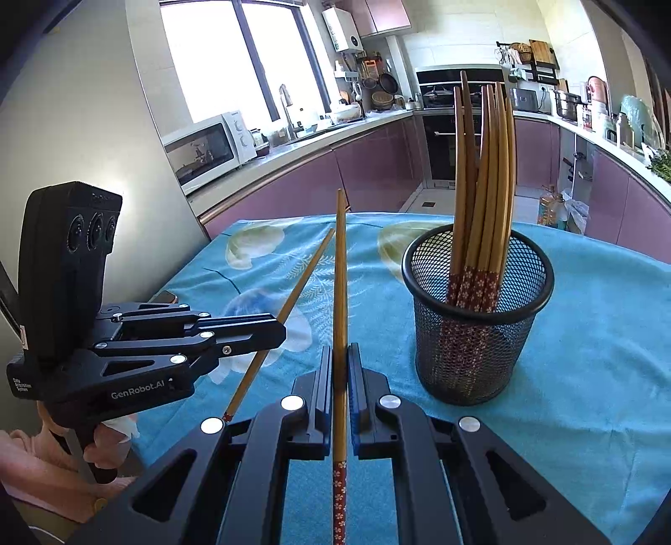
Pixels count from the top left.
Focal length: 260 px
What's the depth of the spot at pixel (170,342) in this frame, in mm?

105 mm

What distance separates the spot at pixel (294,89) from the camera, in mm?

1623 mm

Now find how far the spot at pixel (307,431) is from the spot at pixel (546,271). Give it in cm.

13.5 cm

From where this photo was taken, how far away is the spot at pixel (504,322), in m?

0.094 m

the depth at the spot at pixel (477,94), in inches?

59.2 in

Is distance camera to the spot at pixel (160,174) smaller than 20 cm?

no

